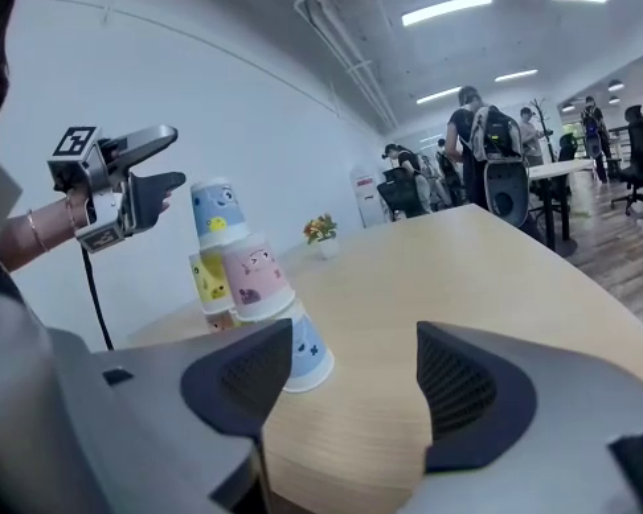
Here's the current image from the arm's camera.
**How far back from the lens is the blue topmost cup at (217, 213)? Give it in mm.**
I'd say 228 millimetres.

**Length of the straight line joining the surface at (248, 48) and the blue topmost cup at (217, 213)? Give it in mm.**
My estimate is 1842 millimetres.

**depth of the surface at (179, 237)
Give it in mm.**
726 millimetres from the camera.

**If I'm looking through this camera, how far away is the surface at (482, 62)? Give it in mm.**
Around 2319 millimetres.

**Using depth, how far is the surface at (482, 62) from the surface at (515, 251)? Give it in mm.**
5920 millimetres

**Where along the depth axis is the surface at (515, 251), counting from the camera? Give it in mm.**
I'd say 271 millimetres.

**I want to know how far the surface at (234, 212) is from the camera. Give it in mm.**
I'd estimate 243 millimetres.

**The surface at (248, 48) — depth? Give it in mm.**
It's roughly 1036 millimetres from the lens.

